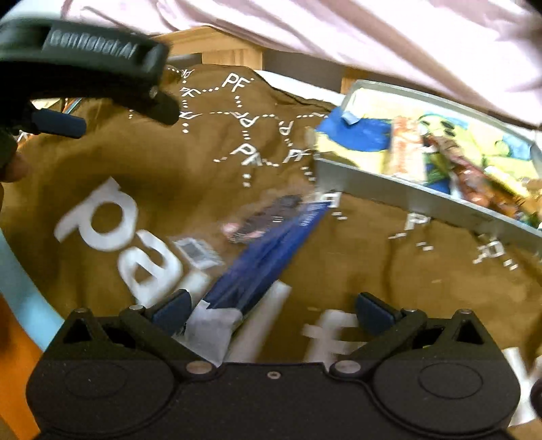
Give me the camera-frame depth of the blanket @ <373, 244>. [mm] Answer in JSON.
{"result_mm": 195}
